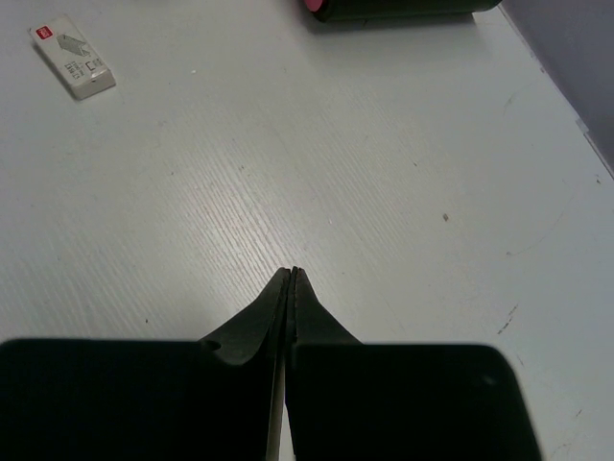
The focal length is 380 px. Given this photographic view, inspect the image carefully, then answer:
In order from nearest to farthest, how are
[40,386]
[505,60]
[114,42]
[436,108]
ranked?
[40,386], [114,42], [436,108], [505,60]

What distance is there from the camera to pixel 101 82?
0.276m

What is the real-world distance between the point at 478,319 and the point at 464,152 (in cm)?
15.8

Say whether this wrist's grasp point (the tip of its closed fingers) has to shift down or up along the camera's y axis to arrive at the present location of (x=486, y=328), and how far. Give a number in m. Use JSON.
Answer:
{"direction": "down", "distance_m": 0.065}

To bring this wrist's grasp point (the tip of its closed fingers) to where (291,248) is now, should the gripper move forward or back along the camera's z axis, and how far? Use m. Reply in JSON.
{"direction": "forward", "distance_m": 0.148}

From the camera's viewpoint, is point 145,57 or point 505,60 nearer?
point 145,57

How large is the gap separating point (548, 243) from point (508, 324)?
97 mm

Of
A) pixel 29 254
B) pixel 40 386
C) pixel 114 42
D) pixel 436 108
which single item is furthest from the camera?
pixel 436 108

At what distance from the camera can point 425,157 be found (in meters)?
0.349

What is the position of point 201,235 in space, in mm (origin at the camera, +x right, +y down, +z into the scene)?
(-79, 0, 281)

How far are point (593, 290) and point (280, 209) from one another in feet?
1.059

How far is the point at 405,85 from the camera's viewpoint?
361 mm

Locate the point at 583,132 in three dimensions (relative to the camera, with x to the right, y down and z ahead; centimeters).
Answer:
(30.9, -11.6, 41.5)

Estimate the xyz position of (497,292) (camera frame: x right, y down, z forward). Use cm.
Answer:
(17.3, 5.1, 34.0)

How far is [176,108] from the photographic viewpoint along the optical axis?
297mm

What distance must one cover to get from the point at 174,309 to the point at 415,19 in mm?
362

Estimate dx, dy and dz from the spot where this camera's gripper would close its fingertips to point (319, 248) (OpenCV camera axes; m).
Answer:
(0.016, -0.007, 0.154)

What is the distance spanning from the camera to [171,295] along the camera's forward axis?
26.7cm

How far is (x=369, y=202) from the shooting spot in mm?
324

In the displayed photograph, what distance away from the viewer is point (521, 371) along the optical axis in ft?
1.080

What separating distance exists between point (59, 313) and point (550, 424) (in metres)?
0.402

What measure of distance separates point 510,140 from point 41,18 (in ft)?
1.405

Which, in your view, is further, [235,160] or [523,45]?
[523,45]

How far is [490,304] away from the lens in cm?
33.5

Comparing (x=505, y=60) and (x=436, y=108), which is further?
(x=505, y=60)

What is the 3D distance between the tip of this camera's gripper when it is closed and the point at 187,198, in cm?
16.5

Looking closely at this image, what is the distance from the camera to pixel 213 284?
276mm
